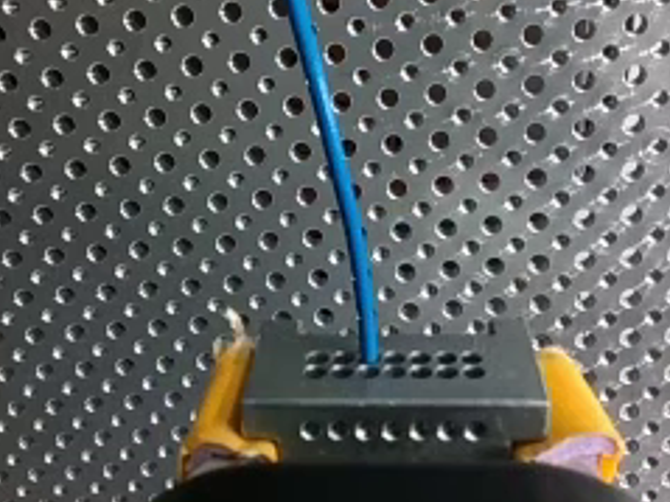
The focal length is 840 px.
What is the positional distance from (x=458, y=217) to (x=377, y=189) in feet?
0.125

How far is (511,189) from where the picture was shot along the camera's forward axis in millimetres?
361

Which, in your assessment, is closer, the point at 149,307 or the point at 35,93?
the point at 35,93

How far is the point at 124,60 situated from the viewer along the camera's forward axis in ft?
1.175

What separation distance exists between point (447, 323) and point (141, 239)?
14.6 cm

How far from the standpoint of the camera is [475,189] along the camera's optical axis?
14.30 inches

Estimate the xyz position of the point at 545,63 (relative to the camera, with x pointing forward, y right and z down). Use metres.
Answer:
(0.339, 0.085, -0.076)

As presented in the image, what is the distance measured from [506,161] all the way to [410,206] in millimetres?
46

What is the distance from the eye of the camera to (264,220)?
380mm

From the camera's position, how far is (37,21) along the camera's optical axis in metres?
0.357

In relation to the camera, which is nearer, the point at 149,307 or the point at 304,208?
the point at 304,208

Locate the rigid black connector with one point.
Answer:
(396, 396)

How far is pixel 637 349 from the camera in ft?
1.263

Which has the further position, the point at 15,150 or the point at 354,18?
the point at 15,150

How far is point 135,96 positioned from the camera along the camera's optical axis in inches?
14.33

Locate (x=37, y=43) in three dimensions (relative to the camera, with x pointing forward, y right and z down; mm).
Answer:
(359, -123, -86)

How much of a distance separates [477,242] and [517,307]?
0.038 meters

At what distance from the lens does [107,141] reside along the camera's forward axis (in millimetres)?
373
